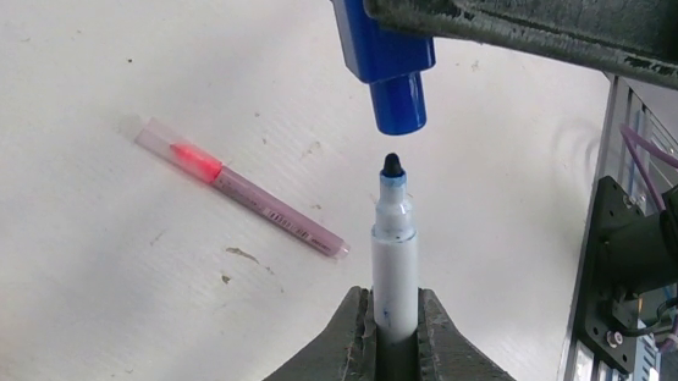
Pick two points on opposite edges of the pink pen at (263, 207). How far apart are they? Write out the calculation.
Physical span ≈ 11.9 cm
Endpoints: (143, 129), (341, 257)
Apparent span = √((341 - 143)² + (257 - 129)²) = 236 px
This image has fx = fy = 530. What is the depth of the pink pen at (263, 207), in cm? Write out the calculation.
Depth = focal length · physical span / apparent span = 530 · 11.9 / 236 = 26.7 cm
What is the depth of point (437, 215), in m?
0.368
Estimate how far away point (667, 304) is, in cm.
44.5
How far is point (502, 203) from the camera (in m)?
0.420
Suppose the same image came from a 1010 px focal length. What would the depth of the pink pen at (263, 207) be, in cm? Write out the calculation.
Depth = focal length · physical span / apparent span = 1010 · 11.9 / 236 = 50.9 cm
